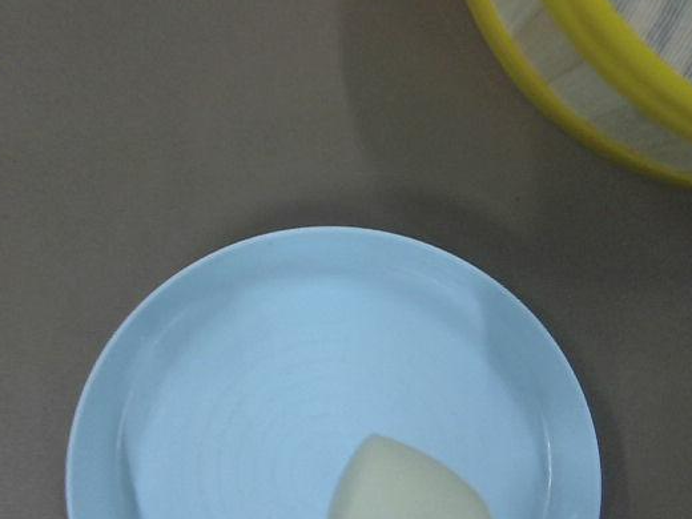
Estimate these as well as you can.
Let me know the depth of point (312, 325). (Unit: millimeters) 224mm
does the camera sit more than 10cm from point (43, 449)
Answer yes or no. yes
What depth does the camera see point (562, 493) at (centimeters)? 22.4cm
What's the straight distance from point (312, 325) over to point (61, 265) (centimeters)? 9.4cm
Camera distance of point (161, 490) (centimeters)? 22.6cm
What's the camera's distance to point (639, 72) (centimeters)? 16.2cm
